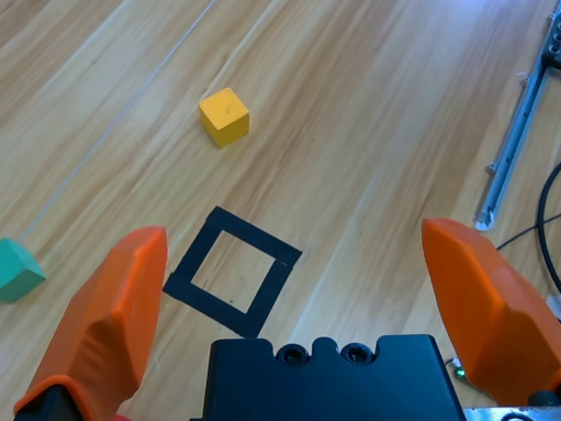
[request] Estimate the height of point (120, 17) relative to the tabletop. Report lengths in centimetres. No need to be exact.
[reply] 0 centimeters.
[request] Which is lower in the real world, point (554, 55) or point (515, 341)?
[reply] Point (554, 55).
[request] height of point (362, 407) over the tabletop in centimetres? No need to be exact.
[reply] 35 centimeters.
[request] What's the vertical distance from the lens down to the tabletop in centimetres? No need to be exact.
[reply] 42 centimeters.
